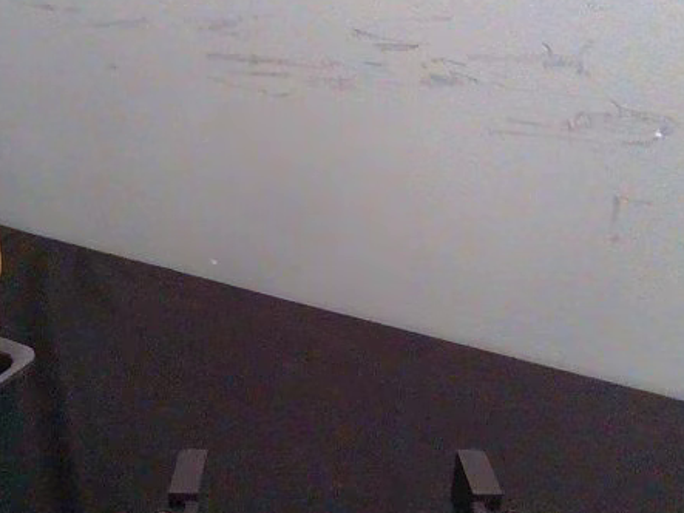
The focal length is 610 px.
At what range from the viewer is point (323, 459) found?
0.298 m

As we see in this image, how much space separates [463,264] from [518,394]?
0.285 ft

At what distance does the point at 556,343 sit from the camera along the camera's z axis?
0.394 m

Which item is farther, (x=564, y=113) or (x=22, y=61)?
(x=22, y=61)

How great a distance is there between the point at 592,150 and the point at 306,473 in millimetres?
232

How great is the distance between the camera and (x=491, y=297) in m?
0.396

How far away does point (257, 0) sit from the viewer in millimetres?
370

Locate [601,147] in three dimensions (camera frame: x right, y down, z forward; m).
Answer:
(0.142, -0.060, 0.344)

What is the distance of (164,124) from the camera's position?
41.9cm

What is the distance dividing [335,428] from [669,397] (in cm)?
20.2

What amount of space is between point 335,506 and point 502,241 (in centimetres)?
19.1

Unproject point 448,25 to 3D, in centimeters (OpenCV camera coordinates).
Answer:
(5.9, -12.8, 34.4)

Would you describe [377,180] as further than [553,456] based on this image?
Yes

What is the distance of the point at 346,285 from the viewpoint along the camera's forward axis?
16.68 inches

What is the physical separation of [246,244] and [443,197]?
14.5 centimetres

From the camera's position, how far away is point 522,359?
405mm

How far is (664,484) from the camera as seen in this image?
307mm

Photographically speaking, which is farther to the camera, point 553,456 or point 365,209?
point 365,209

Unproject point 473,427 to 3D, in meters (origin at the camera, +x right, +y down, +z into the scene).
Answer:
(0.070, 0.092, 0.328)

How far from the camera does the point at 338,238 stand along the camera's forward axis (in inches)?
16.23

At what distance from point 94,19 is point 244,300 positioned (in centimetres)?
21.6
